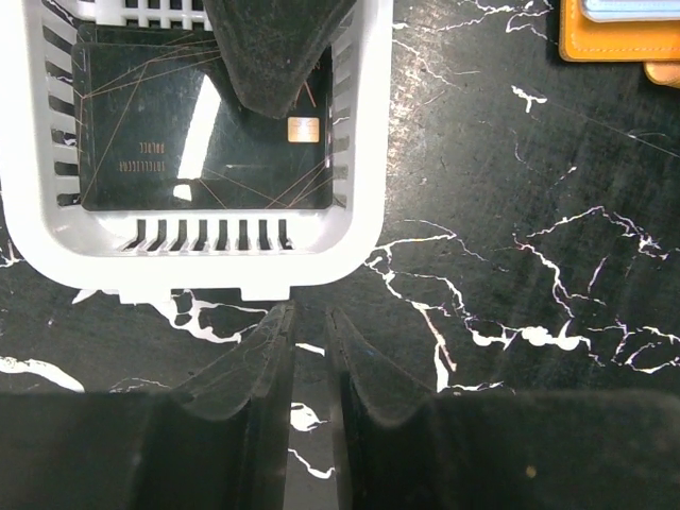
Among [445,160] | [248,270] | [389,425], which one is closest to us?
[389,425]

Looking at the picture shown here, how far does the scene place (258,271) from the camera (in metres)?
0.137

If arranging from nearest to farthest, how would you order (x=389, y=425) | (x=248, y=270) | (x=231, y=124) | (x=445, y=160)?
(x=389, y=425), (x=248, y=270), (x=231, y=124), (x=445, y=160)

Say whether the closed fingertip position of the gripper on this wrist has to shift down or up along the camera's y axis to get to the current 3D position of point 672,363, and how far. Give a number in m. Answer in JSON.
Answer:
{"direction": "down", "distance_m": 0.033}

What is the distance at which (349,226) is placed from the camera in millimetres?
141

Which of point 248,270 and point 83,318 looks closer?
point 248,270

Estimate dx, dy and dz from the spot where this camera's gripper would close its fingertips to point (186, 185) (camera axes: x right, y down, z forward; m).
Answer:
(-0.043, -0.043, 0.009)

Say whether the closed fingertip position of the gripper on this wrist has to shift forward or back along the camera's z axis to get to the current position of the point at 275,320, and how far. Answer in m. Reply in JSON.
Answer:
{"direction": "back", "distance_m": 0.025}

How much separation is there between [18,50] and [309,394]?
5.97 inches

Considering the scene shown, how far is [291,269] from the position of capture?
0.139 meters

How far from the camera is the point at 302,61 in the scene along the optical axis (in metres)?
0.109

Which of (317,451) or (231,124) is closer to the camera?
(231,124)

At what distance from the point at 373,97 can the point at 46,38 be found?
98 millimetres

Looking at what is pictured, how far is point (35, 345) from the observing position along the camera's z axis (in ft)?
0.535

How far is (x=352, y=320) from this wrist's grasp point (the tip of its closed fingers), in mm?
43

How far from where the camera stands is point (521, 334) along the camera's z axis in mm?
205

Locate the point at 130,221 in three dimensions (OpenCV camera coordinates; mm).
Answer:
(-75, -12, 159)

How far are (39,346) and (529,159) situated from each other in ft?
0.676

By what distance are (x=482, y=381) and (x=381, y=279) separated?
0.067 meters

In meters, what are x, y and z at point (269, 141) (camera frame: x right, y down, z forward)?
(-0.025, -0.039, 0.160)

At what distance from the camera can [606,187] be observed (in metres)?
0.204

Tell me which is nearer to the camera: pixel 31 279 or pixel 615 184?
pixel 31 279

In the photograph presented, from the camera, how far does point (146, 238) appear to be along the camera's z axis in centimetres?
16.0

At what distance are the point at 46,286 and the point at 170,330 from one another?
0.155 ft

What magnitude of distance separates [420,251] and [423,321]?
3.0cm

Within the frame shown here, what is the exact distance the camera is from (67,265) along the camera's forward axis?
12.5cm

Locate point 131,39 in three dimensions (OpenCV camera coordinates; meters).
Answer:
(-0.071, -0.073, 0.152)
